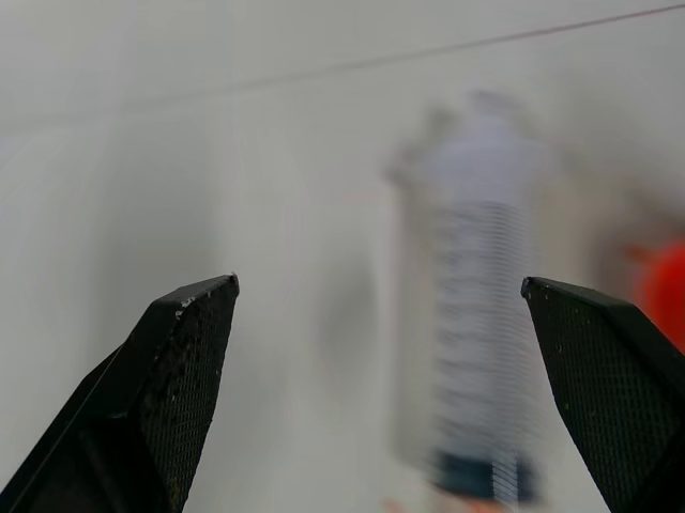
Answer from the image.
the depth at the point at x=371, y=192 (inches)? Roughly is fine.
8 inches or so.

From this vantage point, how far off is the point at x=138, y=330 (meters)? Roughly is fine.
Roughly 0.07 meters from the viewpoint.

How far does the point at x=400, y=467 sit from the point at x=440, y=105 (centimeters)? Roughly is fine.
Straight line: 16 centimeters.

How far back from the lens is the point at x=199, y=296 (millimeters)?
The depth is 77 millimeters.

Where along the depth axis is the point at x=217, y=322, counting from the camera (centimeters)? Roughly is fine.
I'd estimate 9 centimeters.

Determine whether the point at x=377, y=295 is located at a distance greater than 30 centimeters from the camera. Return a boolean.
false

